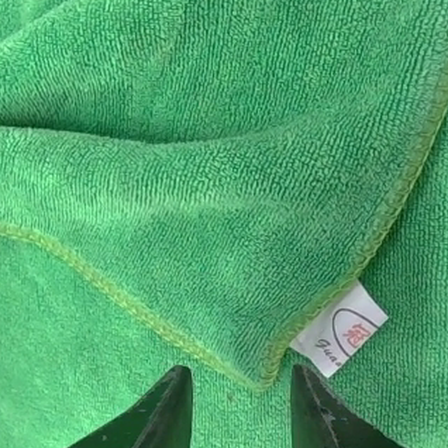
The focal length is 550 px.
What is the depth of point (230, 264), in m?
0.162
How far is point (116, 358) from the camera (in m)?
0.192
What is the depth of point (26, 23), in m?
0.167
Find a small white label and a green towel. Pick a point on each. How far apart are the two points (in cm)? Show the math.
Small white label: pixel (344, 326), depth ~ 15.3 cm
Green towel: pixel (93, 173), depth ~ 15.1 cm
Offset in the image plane ~ 8.1 cm
Depth offset = 15.3 - 15.1 = 0.2 cm
Distance = sqrt(offset in the image plane**2 + depth offset**2) = sqrt(8.1**2 + 0.2**2) = 8.1 cm
